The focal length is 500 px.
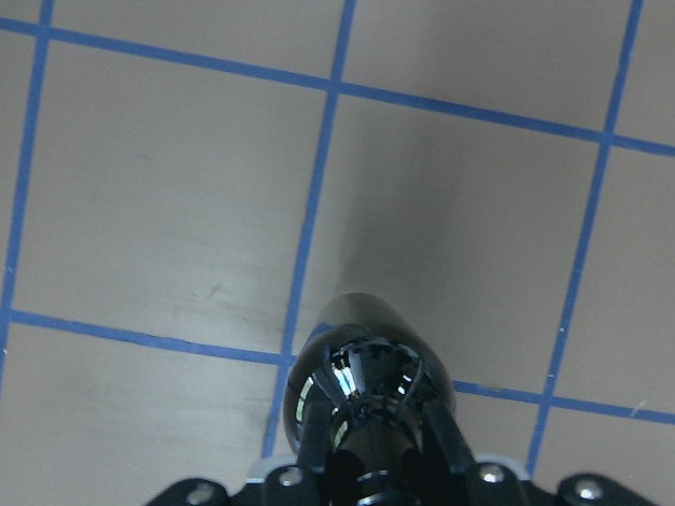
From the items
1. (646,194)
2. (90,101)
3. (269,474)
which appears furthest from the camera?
(646,194)

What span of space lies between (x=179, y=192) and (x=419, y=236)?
0.684 ft

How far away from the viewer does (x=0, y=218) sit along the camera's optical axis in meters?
0.417

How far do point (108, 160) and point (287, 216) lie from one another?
15.6cm

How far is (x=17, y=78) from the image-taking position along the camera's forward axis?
1.331 feet

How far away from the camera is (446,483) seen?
0.125 meters

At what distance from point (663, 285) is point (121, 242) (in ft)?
1.576

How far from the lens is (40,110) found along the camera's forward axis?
409mm

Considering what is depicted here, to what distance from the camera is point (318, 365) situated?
19.9 centimetres

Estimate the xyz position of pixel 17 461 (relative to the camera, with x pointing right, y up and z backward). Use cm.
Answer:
(-28.3, -18.4, -43.9)

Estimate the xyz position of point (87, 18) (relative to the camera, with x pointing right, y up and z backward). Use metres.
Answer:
(-0.203, 0.190, -0.403)

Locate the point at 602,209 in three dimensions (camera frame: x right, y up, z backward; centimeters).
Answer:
(23.4, 3.8, -43.8)

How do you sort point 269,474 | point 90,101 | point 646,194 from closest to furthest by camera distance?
point 269,474 → point 90,101 → point 646,194

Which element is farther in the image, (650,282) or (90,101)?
(650,282)

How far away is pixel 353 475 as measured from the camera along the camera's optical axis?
129 millimetres

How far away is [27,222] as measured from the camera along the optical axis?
1.372ft

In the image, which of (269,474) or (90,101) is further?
(90,101)

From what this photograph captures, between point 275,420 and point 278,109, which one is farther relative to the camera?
point 275,420

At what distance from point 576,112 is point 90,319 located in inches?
17.90

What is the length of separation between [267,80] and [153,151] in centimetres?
11.2

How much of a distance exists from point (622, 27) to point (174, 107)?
1.265 feet

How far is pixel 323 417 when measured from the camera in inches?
5.80

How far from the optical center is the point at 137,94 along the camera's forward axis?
1.349ft
